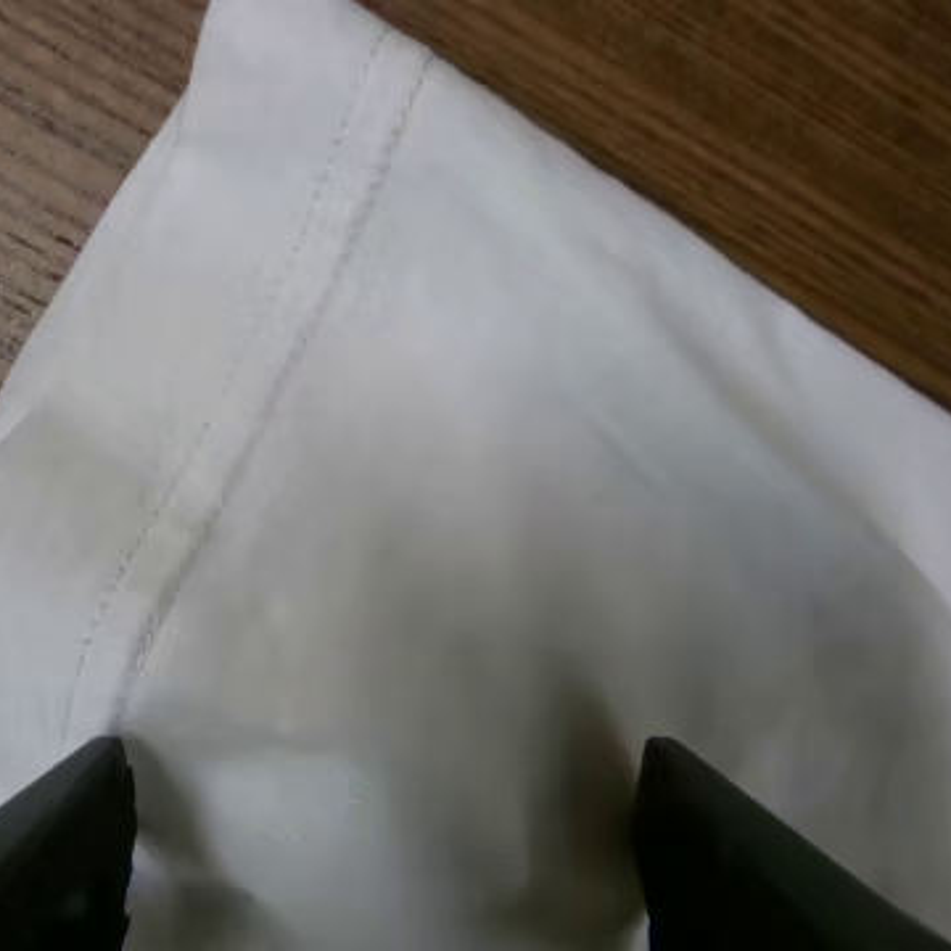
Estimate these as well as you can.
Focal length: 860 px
What's the lateral misalignment of the white fabric @ (447,503) relative to the jaws?
Right: 0.008 metres

Estimate how much forward motion is left before the fingertips draw level with the white fabric @ (447,503).
0.026 metres

Using the camera on the wrist, should the hand be nudged up or down to point right at the white fabric @ (447,503)?
Up

